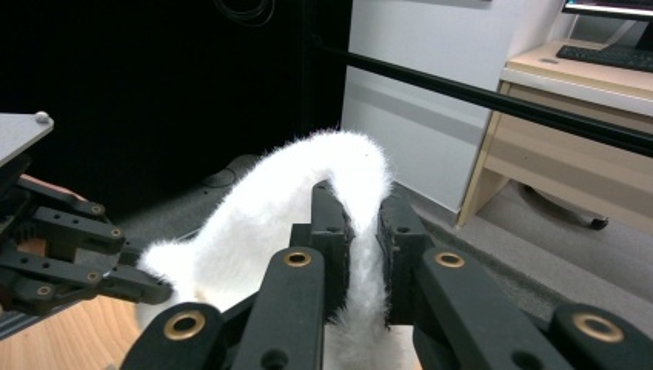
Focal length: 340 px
### Estimate depth: pixel (609, 227). (Unit: m) Tell me briefly.
Seen from the camera, pixel (609, 227) lies at a depth of 1.52 m.

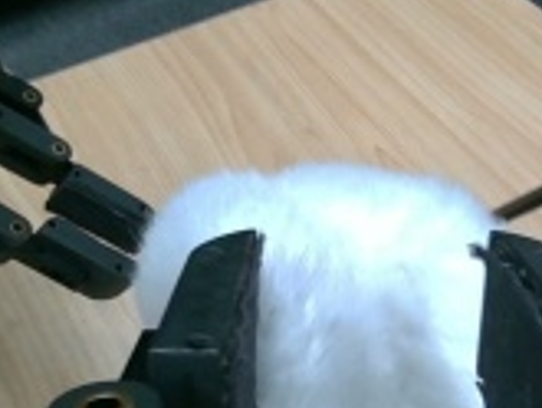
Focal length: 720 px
### Estimate depth: pixel (106, 215). (Unit: m) Tell me briefly.
Seen from the camera, pixel (106, 215) lies at a depth of 0.27 m.

